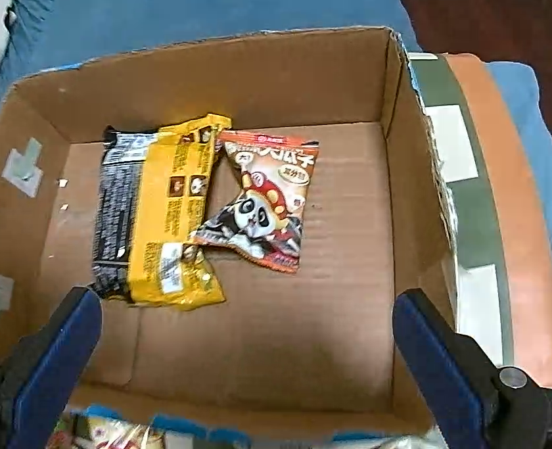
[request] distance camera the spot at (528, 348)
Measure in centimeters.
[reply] approximately 26.2 centimeters
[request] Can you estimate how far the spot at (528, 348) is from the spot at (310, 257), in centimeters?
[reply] approximately 19.7 centimeters
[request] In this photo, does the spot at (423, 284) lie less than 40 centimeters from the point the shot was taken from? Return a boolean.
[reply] true
